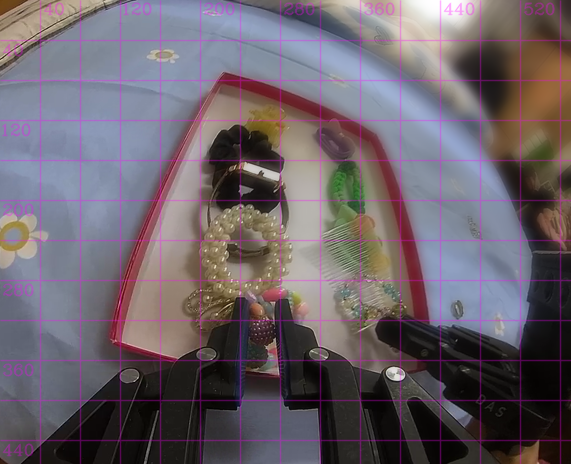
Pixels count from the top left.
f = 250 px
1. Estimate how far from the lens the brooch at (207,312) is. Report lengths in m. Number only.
0.128
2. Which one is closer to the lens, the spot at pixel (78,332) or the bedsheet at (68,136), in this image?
spot at pixel (78,332)
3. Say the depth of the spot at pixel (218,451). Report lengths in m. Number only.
0.091
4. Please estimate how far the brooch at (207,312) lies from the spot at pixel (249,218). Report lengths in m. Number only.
0.062
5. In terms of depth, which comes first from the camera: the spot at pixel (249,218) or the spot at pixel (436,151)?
spot at pixel (249,218)
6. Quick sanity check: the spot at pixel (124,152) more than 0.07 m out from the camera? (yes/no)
yes
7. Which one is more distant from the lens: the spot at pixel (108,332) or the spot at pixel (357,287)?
spot at pixel (357,287)
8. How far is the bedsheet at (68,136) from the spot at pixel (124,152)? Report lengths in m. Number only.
0.065
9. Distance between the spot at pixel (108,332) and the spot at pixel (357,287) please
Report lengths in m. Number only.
0.166
